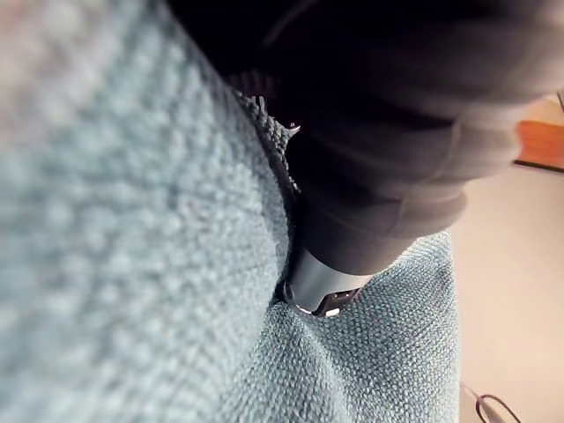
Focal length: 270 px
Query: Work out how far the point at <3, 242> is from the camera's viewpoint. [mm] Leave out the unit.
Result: 45
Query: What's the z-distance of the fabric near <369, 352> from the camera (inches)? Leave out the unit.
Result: 3.7
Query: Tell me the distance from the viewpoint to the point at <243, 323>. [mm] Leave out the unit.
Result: 84
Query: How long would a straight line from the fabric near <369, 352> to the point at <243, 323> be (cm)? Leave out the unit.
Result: 4.7
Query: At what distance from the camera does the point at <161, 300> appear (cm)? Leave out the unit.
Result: 6.1
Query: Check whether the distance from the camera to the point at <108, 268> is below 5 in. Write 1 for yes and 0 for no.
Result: 1
